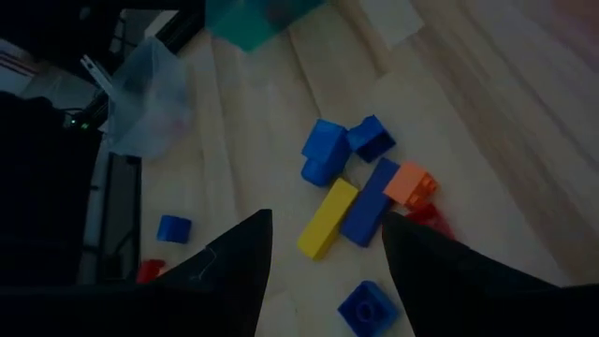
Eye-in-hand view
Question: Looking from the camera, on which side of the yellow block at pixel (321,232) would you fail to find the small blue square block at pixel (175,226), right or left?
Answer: right

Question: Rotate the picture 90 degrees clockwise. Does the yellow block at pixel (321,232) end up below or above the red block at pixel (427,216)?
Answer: above

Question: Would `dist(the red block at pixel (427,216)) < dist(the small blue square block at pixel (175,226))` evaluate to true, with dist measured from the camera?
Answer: yes

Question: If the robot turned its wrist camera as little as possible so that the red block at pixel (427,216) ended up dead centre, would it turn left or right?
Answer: right

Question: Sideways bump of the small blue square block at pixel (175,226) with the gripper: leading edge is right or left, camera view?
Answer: left

